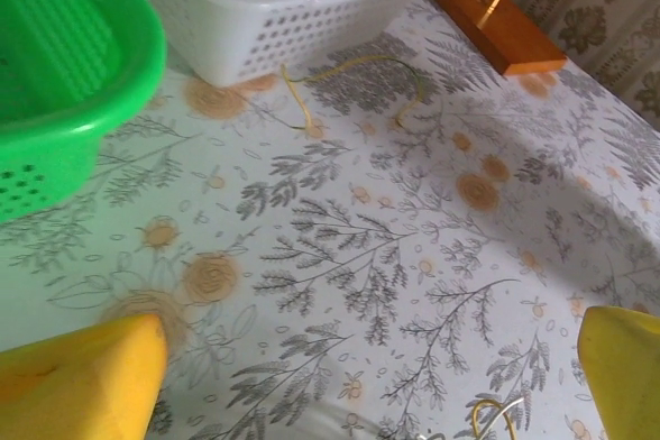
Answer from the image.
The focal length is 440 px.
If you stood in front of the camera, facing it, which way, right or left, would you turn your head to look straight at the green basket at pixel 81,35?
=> Right.
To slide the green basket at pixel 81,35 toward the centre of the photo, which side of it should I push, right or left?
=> Left.
